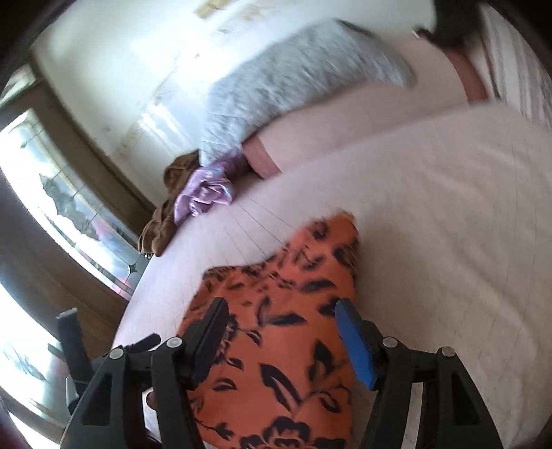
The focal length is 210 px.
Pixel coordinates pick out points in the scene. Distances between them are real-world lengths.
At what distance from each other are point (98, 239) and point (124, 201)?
0.958 feet

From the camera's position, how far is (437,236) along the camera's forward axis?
0.641 ft

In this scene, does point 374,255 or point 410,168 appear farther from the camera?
point 410,168

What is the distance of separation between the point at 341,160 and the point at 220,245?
1.109ft

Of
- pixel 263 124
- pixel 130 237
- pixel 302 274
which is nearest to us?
pixel 302 274

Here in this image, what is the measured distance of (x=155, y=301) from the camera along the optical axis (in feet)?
1.616

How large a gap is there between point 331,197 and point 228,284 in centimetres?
22.7

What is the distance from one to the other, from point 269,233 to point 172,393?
14.05 inches

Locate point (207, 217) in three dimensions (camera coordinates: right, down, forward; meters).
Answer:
(-0.231, -0.081, 0.647)

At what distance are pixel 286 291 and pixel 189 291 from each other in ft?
0.976

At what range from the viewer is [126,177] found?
101.9cm

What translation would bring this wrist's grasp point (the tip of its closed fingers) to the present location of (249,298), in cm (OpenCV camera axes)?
(-3.5, 2.5, 9.9)

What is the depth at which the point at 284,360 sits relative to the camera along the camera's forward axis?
0.142 m

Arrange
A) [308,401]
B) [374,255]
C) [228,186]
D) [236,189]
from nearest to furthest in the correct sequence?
[308,401], [374,255], [228,186], [236,189]

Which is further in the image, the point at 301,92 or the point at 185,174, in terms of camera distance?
the point at 185,174

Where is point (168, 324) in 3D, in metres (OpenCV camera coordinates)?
(-0.238, 0.172, 0.382)

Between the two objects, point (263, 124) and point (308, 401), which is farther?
point (263, 124)

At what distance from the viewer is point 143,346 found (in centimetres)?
23.2

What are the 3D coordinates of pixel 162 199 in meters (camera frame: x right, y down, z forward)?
(-0.780, -0.293, 1.231)

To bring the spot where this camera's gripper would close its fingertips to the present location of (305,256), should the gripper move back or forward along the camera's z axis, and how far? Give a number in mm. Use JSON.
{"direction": "forward", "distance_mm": 98}

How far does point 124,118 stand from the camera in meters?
0.806

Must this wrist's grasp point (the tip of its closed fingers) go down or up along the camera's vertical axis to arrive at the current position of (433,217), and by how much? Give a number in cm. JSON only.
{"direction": "up", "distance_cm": 6.9}

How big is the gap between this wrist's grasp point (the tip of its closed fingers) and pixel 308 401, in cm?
7.4

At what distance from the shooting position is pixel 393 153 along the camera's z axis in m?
0.347

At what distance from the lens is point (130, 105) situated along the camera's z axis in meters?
0.748

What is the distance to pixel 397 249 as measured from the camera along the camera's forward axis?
22.1cm

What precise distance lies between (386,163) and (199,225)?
1.818 feet
